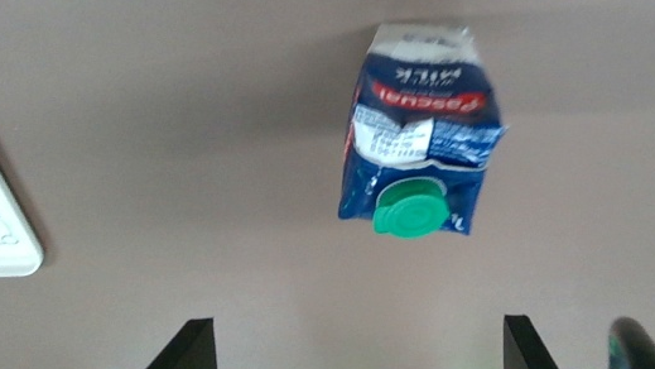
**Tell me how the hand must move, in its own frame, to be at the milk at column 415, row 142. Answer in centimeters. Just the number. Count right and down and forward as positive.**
2.1, -5.6, 5.0

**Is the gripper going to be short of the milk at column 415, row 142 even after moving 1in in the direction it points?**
Yes

